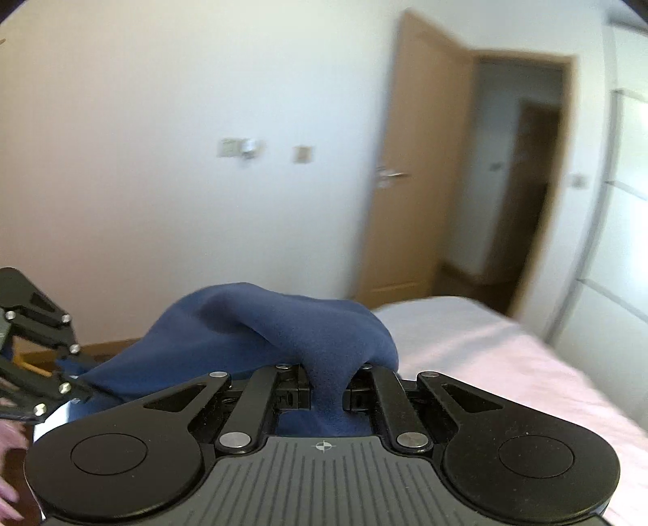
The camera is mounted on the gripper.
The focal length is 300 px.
Q1. what depth is the spot at pixel (499, 193) at
A1. 7.3 ft

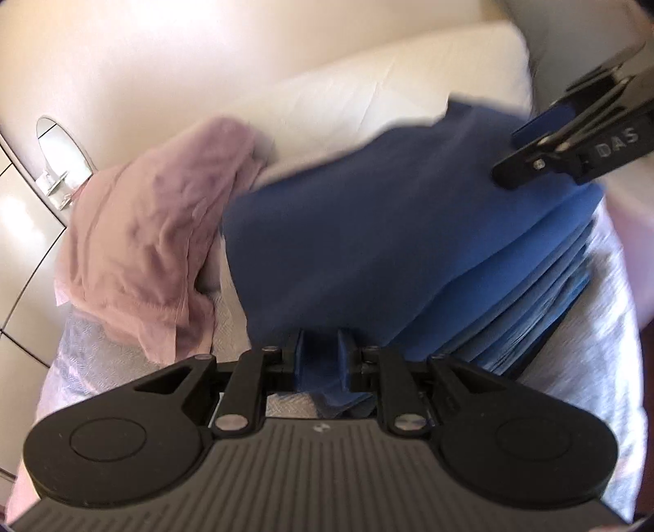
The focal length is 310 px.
Q2. what depth is the spot at pixel (529, 65) at
A2. 1.3 ft

